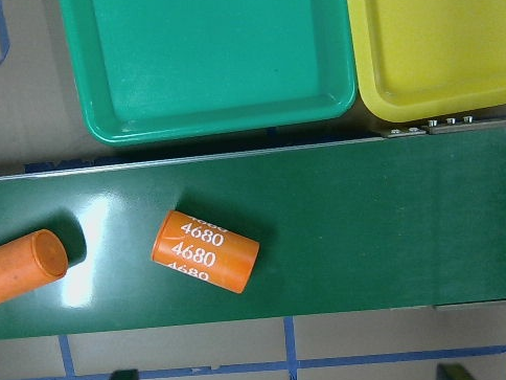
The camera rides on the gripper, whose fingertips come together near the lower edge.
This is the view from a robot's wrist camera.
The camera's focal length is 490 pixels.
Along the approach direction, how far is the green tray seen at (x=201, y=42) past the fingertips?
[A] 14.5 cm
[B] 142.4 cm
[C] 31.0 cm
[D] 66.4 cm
C
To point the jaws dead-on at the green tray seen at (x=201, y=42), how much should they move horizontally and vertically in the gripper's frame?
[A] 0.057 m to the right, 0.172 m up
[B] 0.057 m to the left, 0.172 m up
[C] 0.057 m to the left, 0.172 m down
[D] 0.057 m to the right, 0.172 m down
B
